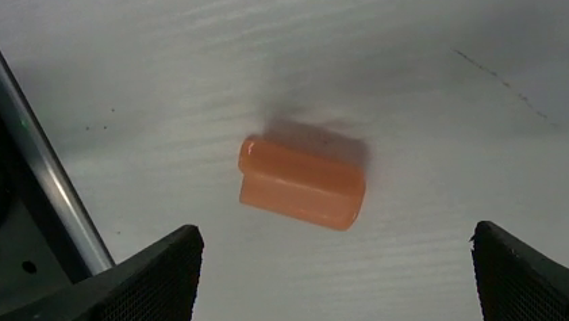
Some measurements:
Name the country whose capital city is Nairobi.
Kenya
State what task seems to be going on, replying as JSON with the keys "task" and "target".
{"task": "possibly reaching to pick up an object", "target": "small orange object"}
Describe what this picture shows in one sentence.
A small, glossy orange object lies on a pale, slightly marked surface between two dark ribbed gripper fingers, with a dark metal-edged item at the left.
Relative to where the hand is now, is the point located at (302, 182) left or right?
Left
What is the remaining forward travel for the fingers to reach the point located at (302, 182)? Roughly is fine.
28 mm
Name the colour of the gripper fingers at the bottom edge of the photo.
Black or very dark grey
